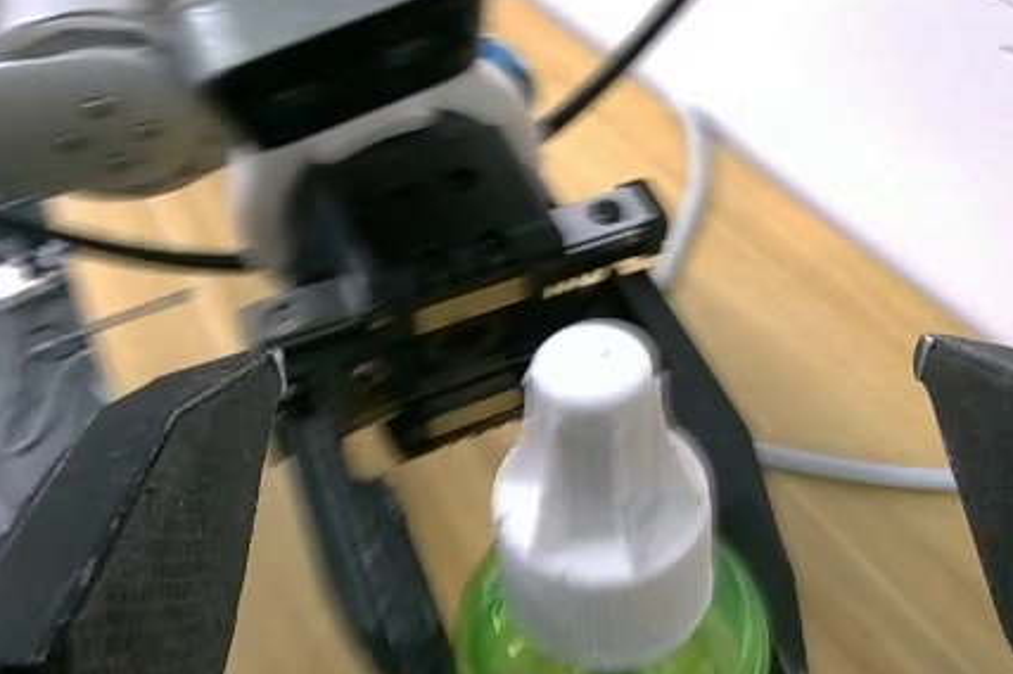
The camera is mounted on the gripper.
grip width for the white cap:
1.0in
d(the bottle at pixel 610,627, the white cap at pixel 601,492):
0.7in
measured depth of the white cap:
4.1in
